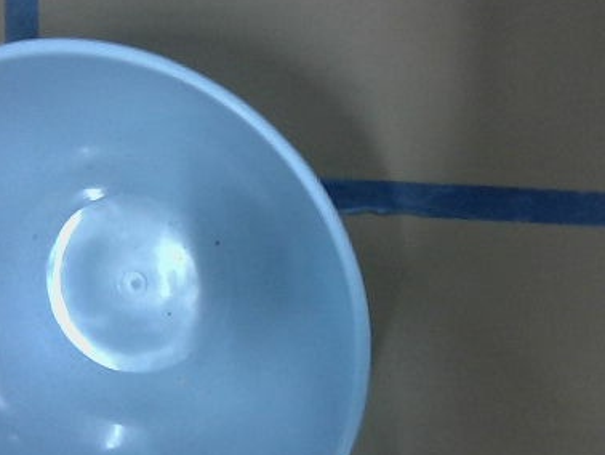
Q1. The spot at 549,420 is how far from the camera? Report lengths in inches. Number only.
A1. 8.6

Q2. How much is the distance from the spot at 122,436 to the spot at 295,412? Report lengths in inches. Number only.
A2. 2.2

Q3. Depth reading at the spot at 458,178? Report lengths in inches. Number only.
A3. 8.2

